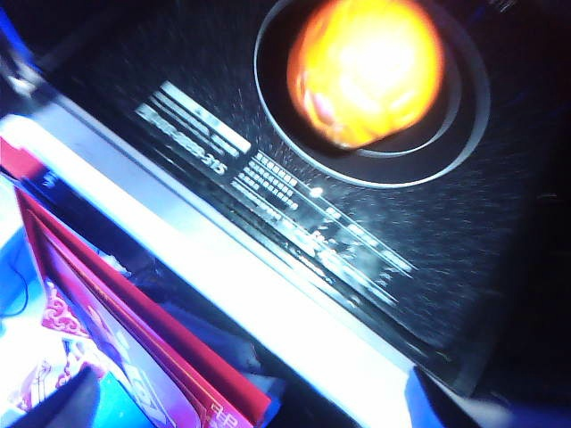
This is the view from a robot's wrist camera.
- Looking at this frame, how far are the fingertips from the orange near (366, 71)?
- From the end effector fingertips to the orange near (366, 71) it is 14.2 centimeters.
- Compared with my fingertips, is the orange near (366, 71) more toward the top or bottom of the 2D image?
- The orange near (366, 71) is nearer the top of the 2D image than the fingertips.
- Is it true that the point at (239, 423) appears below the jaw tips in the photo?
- Yes.
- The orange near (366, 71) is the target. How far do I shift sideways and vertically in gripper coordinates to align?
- The sideways and vertical offset from the gripper's axis to the orange near (366, 71) is 4.1 centimeters right and 4.0 centimeters up.
